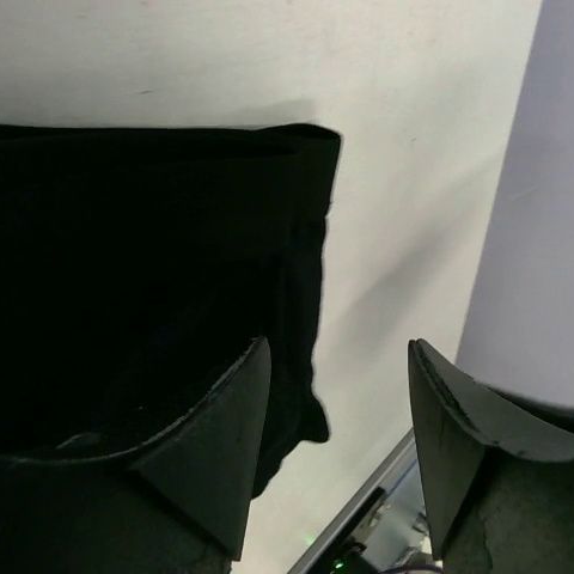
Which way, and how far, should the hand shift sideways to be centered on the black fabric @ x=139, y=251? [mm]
I'd say 65 millimeters left.
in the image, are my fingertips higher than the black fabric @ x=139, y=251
No.
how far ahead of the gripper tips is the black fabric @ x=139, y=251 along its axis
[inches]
Estimated 0.9 inches.
